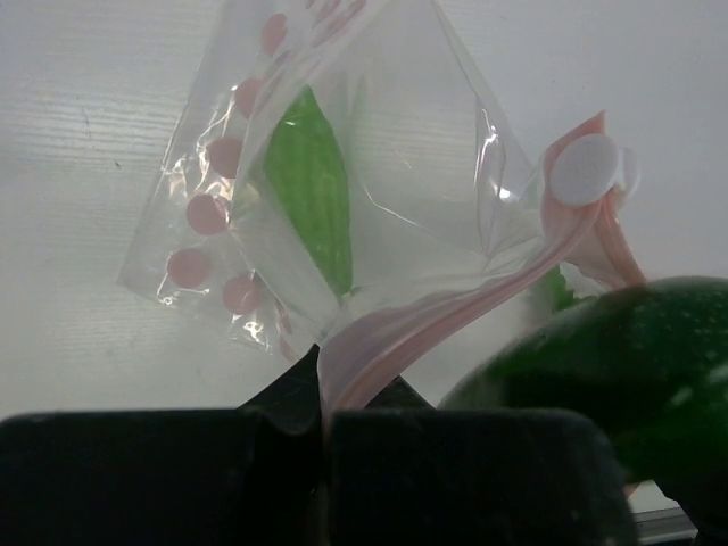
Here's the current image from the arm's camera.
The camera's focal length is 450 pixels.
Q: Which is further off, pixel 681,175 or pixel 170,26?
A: Pixel 681,175.
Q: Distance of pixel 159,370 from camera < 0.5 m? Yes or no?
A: Yes.
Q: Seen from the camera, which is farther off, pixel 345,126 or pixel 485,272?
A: Pixel 485,272.
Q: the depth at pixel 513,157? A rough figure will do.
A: 0.34 m.
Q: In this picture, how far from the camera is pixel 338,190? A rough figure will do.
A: 0.31 m.
